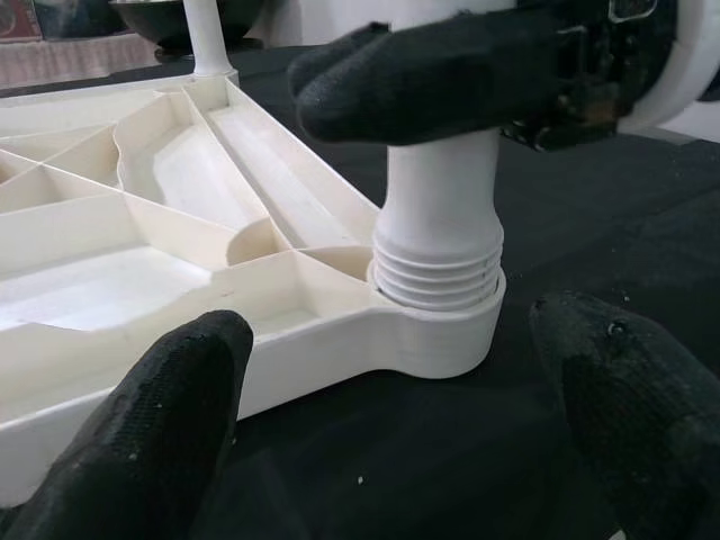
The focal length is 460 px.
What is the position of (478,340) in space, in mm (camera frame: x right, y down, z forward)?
(46, 29, 186)

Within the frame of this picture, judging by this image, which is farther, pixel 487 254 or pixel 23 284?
pixel 23 284

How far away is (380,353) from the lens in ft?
0.62

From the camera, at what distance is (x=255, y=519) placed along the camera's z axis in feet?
0.48

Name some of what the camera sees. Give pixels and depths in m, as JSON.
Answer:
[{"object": "round corner socket", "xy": [444, 336], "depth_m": 0.179}]

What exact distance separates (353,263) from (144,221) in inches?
5.11

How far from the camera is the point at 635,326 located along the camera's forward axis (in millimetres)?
75

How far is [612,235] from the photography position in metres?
0.30

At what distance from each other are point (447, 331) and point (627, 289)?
129 millimetres

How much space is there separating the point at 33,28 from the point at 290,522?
55.49 inches

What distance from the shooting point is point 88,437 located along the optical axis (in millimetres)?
61

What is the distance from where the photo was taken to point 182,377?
0.238ft

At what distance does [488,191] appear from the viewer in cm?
16.6

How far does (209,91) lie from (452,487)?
0.49m

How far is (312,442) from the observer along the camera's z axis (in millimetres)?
169

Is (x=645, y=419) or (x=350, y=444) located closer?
(x=645, y=419)

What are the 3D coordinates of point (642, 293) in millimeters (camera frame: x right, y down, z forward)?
(146, 13, 243)

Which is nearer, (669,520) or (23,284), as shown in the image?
(669,520)
